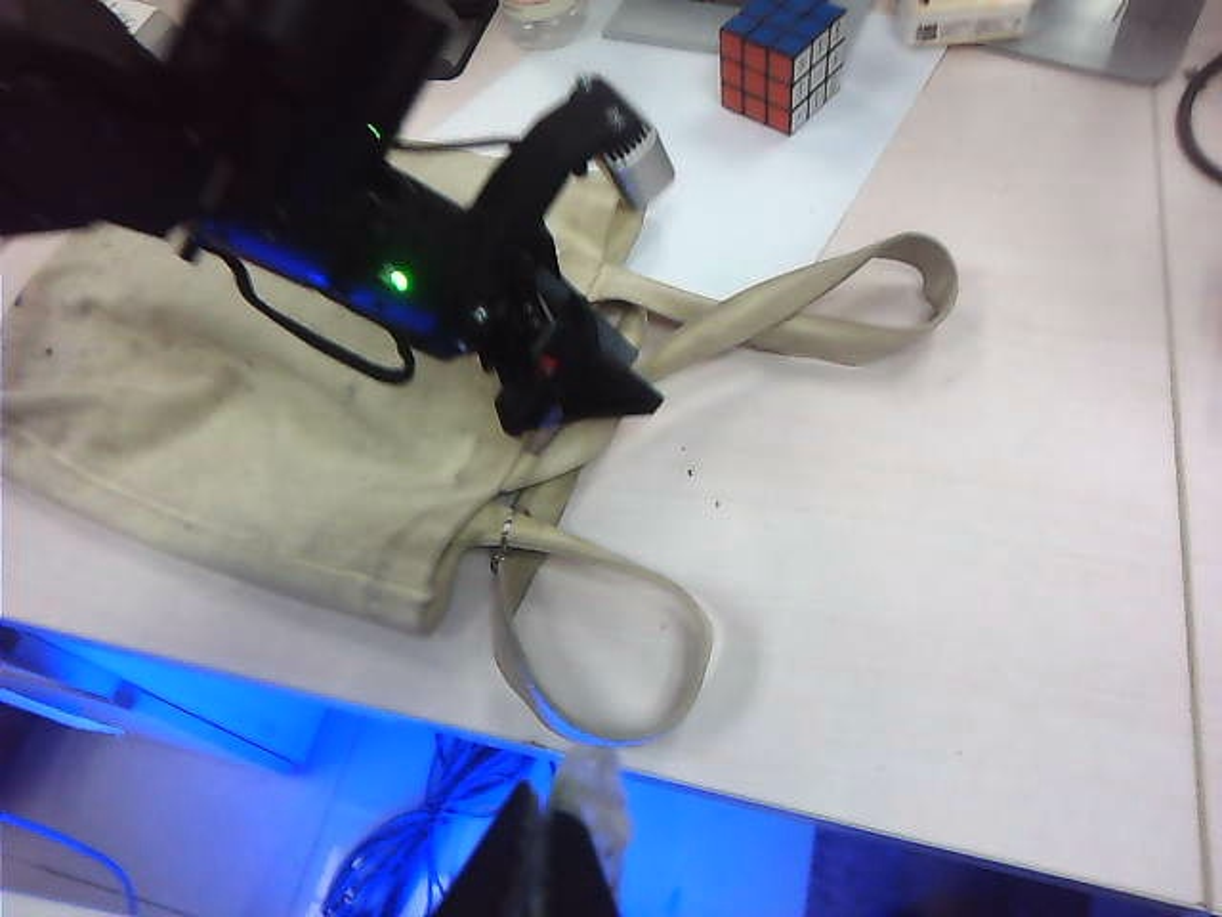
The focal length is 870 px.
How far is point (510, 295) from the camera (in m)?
0.350
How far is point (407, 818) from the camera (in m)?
1.143
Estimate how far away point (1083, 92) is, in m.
0.563
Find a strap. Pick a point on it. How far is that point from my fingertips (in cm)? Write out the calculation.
Where the fingertips would meet: at (540, 793), depth ≈ 9.6 cm
Strap: at (503, 530), depth ≈ 42.9 cm
Ahead = object depth - fingertip depth = 42.9 - 9.6 = 33.3 cm
Right of the fingertips ≈ -5.0 cm
Down from the fingertips ≈ 0.0 cm
Total distance = √(ahead² + right² + down²) = √(33.3² + (-5.0)² + 0.0²) = 33.7 cm
